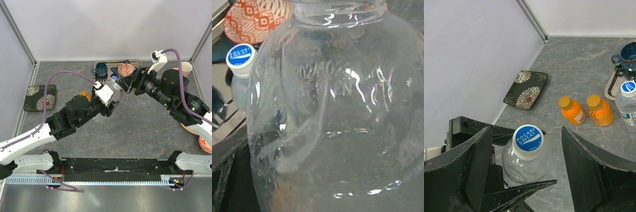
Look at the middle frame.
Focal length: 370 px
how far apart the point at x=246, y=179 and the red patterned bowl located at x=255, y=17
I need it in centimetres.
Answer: about 54.6 centimeters
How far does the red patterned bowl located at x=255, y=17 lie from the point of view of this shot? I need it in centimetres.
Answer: about 62.1 centimeters
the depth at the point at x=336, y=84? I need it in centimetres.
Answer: about 8.6 centimeters
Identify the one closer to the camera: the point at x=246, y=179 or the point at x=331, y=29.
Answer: the point at x=331, y=29
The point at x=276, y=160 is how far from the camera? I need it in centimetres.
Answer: about 9.3 centimeters
